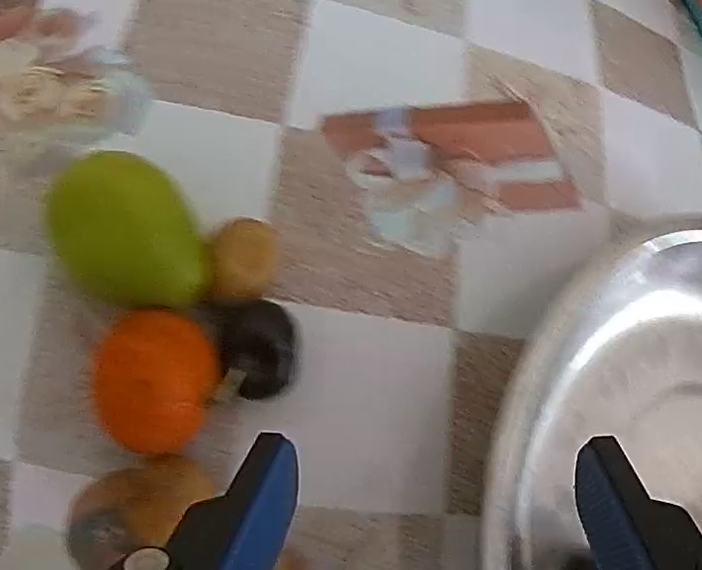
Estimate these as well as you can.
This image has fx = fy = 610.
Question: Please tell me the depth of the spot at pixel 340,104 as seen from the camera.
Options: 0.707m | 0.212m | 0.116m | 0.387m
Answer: 0.212m

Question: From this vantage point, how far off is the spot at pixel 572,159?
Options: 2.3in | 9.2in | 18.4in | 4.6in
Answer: 9.2in

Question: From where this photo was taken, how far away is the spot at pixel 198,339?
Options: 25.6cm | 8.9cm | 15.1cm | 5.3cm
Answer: 15.1cm

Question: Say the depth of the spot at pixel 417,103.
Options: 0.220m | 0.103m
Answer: 0.220m

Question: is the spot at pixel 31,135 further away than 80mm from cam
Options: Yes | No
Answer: Yes

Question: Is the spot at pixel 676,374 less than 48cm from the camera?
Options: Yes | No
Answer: Yes

